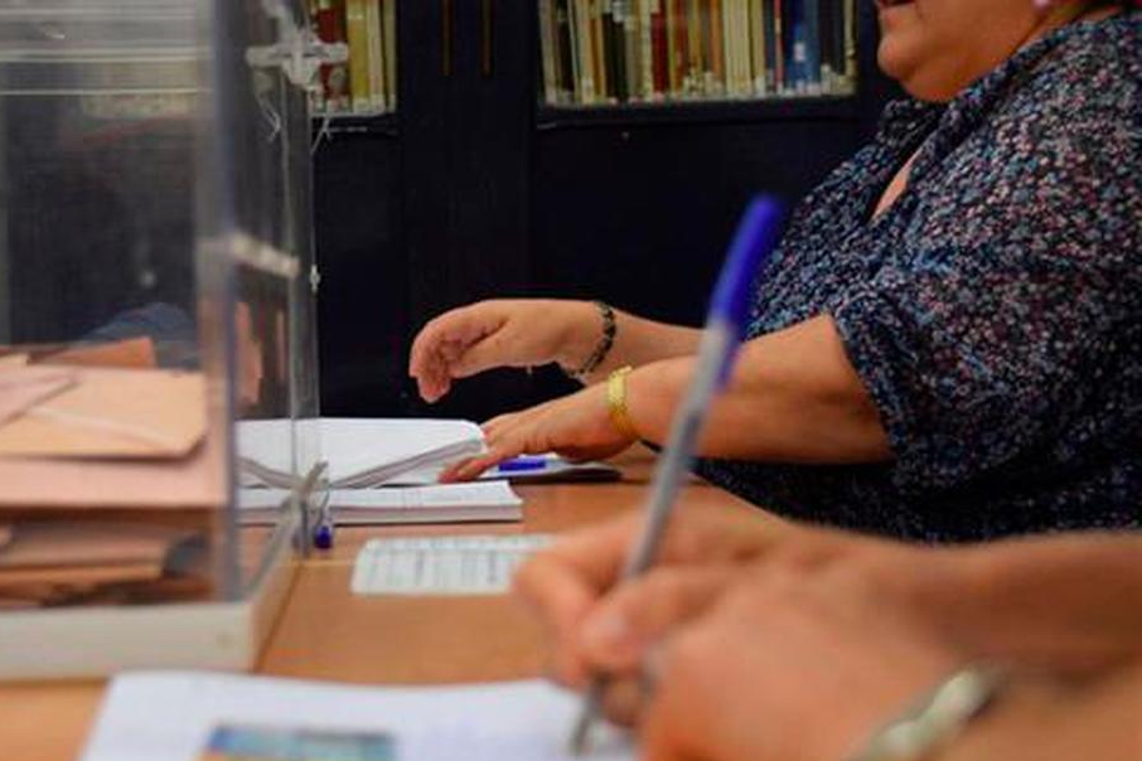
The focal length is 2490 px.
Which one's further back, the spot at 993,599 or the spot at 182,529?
the spot at 182,529

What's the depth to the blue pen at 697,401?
615 mm

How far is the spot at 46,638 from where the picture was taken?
749 mm

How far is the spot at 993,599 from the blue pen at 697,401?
99 mm

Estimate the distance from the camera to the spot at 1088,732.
528 mm

